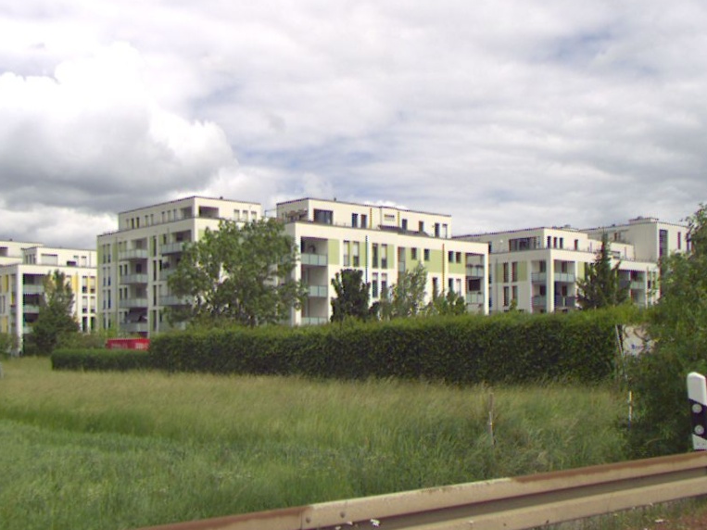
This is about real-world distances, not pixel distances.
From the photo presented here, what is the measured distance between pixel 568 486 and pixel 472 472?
1.76 meters

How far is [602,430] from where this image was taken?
755 inches

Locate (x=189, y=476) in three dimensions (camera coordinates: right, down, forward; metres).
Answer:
(-2.45, 3.05, 13.42)

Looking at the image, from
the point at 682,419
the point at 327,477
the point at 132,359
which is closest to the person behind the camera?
the point at 682,419

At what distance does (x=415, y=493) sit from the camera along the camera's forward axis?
14.0 m

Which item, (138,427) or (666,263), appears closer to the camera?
(666,263)

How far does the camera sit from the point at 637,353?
328 inches

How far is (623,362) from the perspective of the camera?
27.7 feet

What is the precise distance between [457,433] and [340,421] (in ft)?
10.8

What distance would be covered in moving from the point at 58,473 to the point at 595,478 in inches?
367

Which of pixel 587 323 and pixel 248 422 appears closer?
pixel 248 422

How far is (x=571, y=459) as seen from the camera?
16.8 m

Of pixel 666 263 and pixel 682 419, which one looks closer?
pixel 682 419

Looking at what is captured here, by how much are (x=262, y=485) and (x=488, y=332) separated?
101 feet

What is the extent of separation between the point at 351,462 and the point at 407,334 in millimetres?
32404

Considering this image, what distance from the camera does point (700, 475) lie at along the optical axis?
6700 millimetres

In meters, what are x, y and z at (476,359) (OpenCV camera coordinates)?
(5.63, 4.21, 43.09)

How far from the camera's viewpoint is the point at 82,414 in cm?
2720

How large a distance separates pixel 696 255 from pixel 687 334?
1.43 m

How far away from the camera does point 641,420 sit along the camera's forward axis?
8.28 metres

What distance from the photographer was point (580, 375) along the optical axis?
39.2 metres

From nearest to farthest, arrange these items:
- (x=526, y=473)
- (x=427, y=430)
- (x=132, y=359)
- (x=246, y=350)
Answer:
1. (x=526, y=473)
2. (x=427, y=430)
3. (x=246, y=350)
4. (x=132, y=359)

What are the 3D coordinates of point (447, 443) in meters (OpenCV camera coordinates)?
(1.60, 2.98, 15.95)
